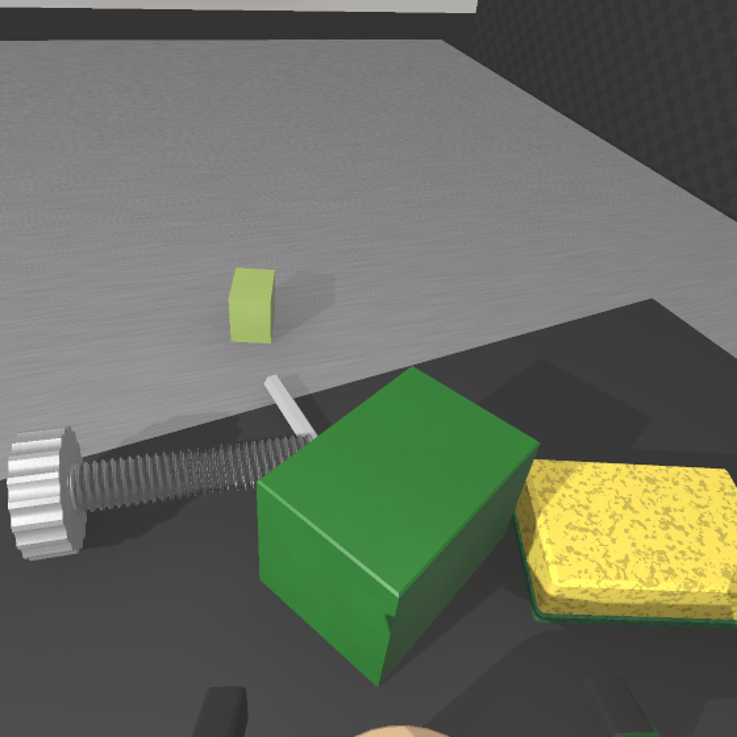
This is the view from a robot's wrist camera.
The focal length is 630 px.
The sideways and vertical offset from the gripper's axis to the box @ (388, 516) is 0.3 cm left and 1.5 cm up.
The sideways and vertical offset from the gripper's axis to the block @ (252, 305) is 7.0 cm left and 6.7 cm up.
The sideways and vertical offset from the gripper's axis to the driver bit is 4.7 cm left and 2.2 cm up.
The sideways and vertical offset from the gripper's axis to the bolt is 11.7 cm left and 1.1 cm up.
The sideways and vertical offset from the gripper's axis to the surface at (11, 386) is 18.4 cm left and 3.1 cm up.
The sideways and vertical offset from the gripper's axis to the surface at (710, 484) is 13.4 cm right and 0.0 cm up.
